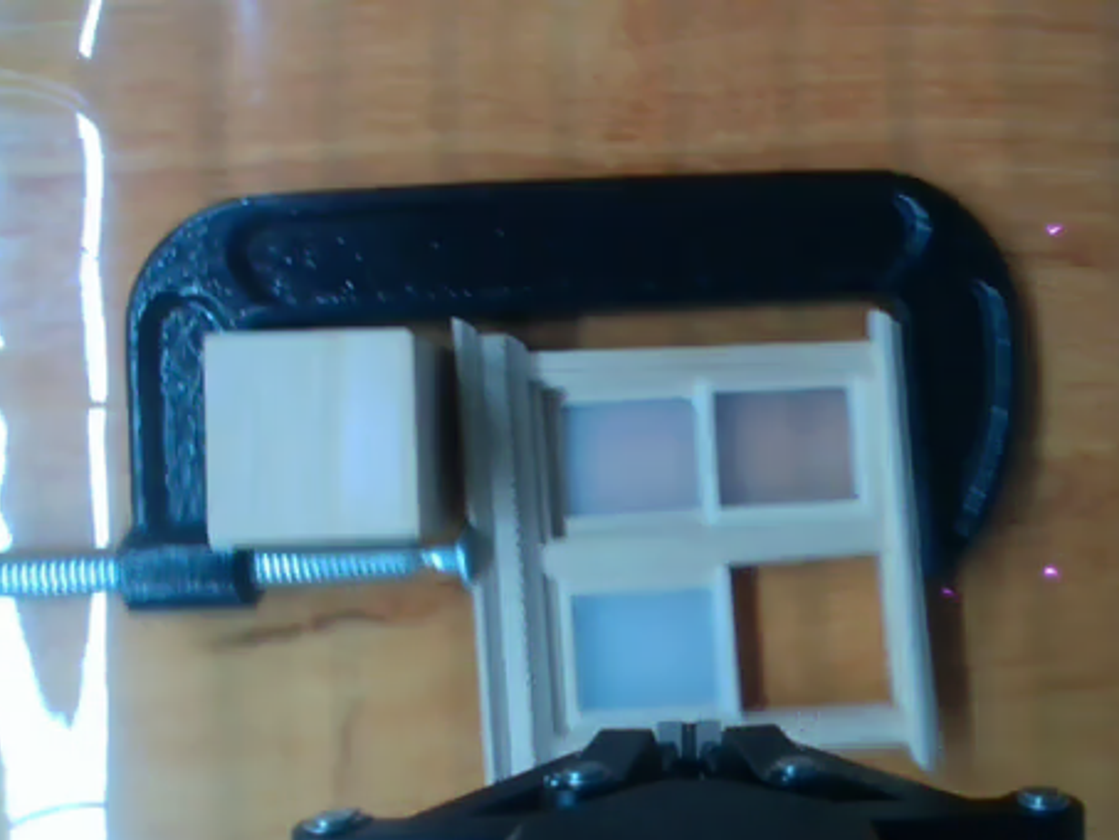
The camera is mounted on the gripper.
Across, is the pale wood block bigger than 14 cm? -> No.
